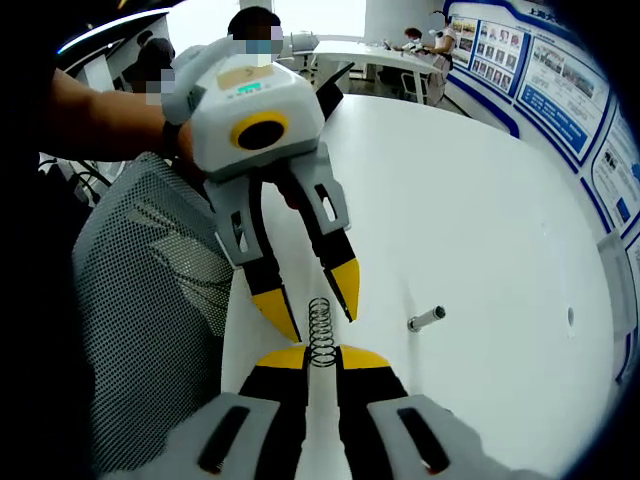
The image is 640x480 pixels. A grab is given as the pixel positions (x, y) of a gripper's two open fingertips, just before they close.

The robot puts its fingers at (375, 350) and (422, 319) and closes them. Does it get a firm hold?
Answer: No

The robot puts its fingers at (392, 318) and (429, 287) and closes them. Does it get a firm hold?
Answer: No

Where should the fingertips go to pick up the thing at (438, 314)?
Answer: [[412, 345], [435, 297]]

